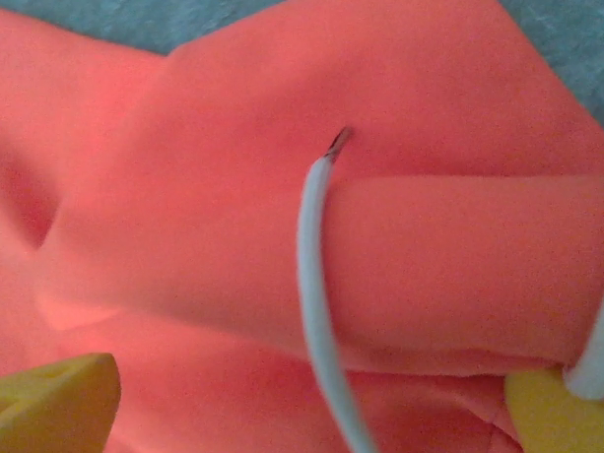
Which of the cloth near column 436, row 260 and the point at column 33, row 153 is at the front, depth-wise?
The cloth near column 436, row 260.
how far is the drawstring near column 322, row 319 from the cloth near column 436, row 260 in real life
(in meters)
0.027 m.
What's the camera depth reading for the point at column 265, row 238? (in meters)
0.099 m.
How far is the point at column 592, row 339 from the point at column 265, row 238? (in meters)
0.071 m.
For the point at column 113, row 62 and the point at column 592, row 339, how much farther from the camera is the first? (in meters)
0.117 m.
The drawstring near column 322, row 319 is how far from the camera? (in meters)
0.085 m.
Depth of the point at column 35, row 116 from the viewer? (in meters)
0.221 m.
